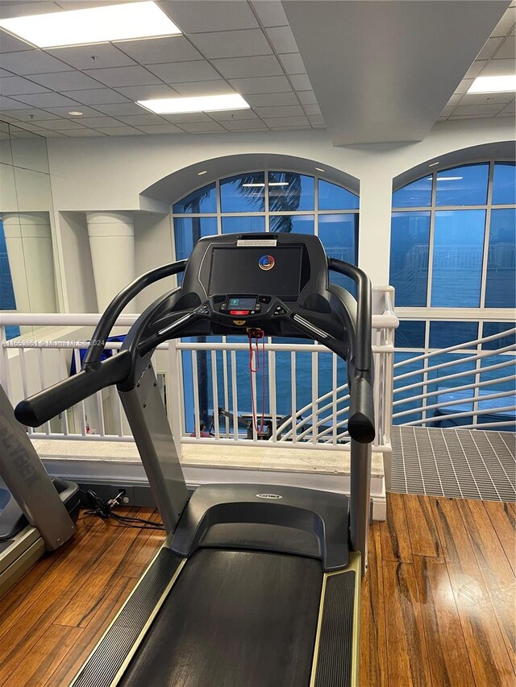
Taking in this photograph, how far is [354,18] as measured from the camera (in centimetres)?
263

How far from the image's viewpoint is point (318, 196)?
812 cm

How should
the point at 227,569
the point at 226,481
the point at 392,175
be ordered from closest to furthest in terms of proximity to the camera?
1. the point at 227,569
2. the point at 226,481
3. the point at 392,175

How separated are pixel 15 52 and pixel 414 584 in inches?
181

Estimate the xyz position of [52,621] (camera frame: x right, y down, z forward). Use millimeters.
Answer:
(-882, 1195, 2172)

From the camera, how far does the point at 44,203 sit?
23.7 feet

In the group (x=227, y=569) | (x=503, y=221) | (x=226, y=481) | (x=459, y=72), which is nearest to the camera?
(x=227, y=569)

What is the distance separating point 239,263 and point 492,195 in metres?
7.08

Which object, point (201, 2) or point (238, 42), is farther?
point (238, 42)

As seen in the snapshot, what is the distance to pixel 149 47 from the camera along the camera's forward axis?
3852 millimetres

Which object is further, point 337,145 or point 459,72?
point 337,145

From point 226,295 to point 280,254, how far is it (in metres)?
0.25

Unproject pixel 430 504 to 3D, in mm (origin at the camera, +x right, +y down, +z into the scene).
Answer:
(1014, 950, 2977)

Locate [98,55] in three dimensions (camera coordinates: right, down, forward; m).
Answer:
(-1.26, -2.28, 4.01)

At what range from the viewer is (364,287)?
5.48ft

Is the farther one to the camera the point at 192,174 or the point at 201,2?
the point at 192,174

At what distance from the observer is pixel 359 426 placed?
128 centimetres

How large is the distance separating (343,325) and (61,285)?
6.66m

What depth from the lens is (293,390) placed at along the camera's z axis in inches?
112

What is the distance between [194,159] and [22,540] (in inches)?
227

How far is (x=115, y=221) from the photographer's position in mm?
7414

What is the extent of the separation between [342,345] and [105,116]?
533 centimetres

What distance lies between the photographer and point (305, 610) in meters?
1.79
